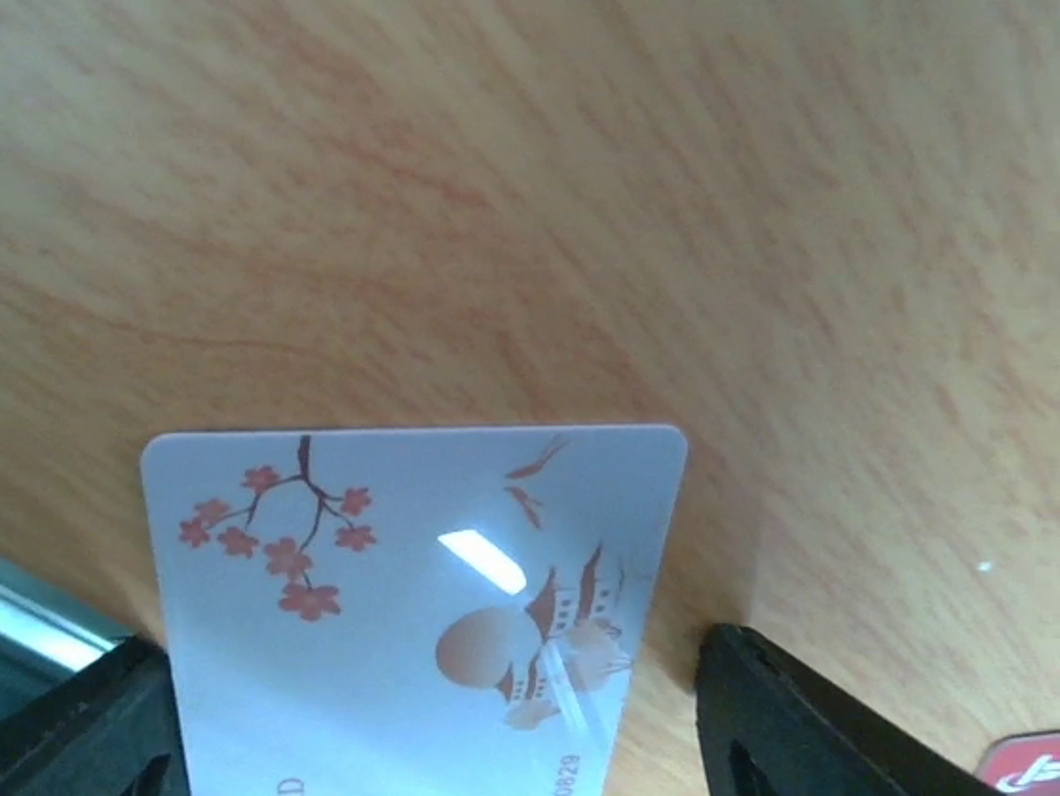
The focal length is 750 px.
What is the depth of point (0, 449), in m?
0.067
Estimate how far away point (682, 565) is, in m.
0.083
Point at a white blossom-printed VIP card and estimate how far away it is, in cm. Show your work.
Position in the image: (407, 608)
Endpoints: (170, 645), (637, 645)
Apparent span = 637 - 170 = 467 px
Actual span ≈ 5.3 cm
Depth = focal length × actual span / apparent span = 750 × 5.3 / 467 = 8.5 cm
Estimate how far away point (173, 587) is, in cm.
7.5
